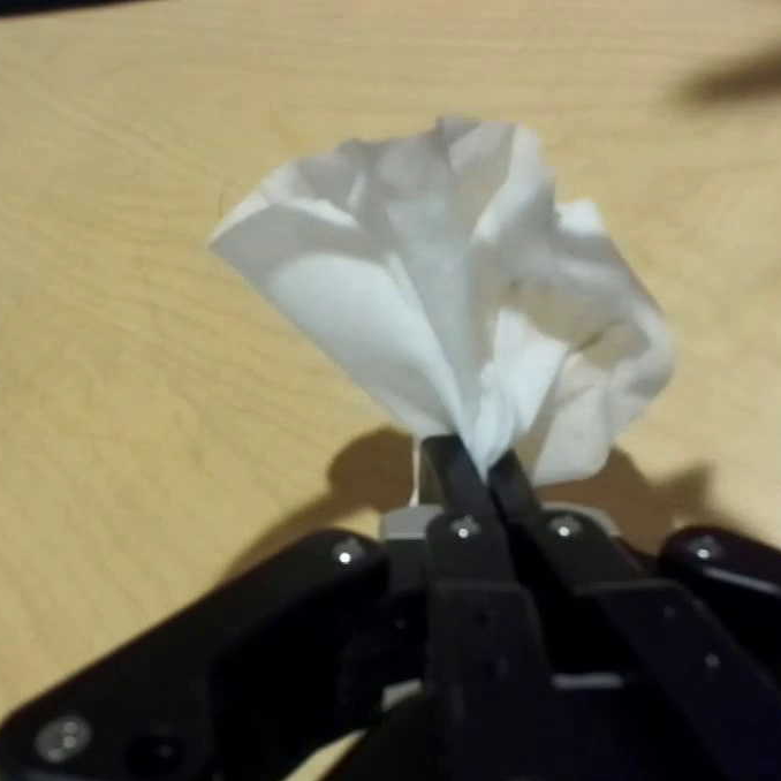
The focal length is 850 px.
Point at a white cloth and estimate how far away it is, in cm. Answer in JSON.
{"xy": [450, 280], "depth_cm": 15.3}
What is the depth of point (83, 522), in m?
0.291
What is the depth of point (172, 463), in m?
0.283
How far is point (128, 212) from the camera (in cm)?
36.6
